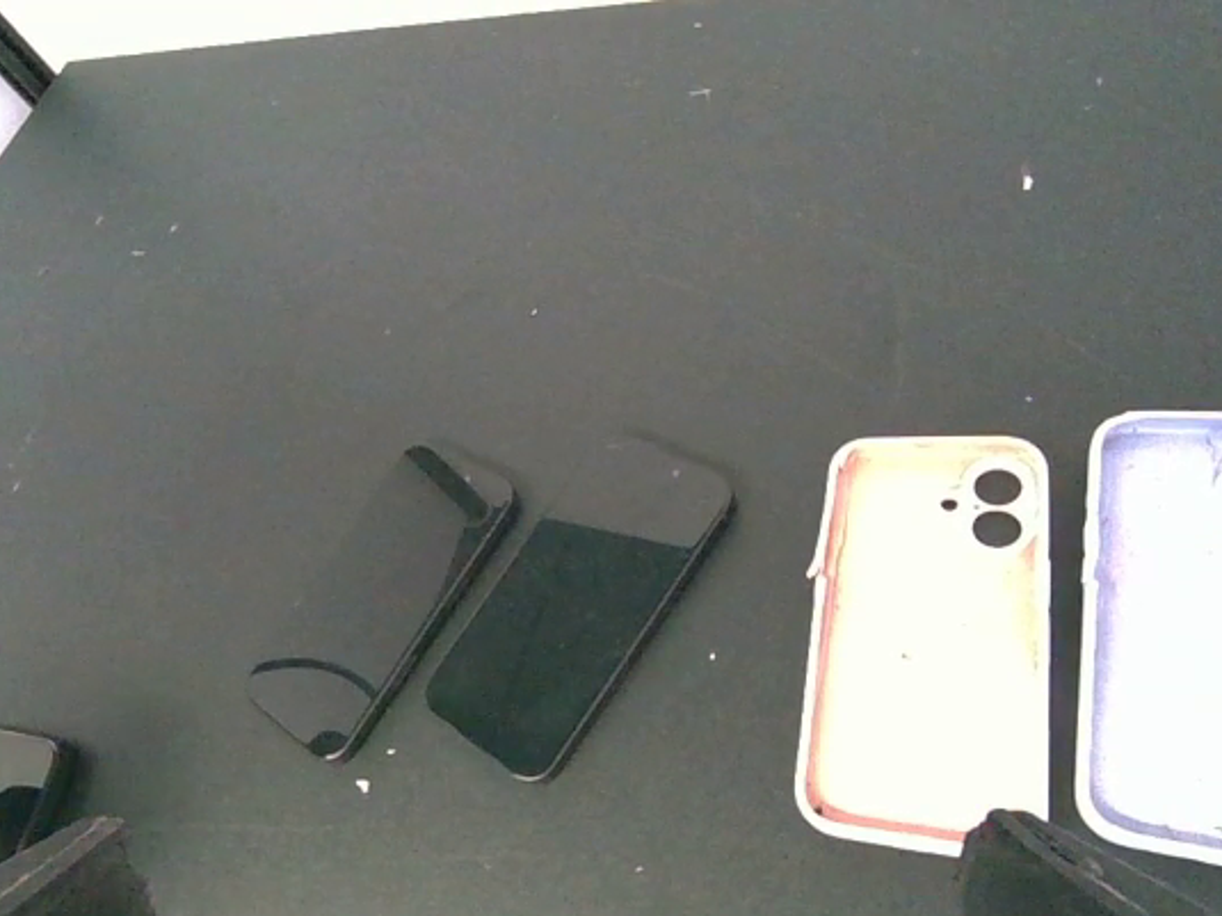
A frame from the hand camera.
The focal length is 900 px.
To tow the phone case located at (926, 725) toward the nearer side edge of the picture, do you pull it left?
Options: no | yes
no
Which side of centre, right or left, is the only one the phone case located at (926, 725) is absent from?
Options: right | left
left
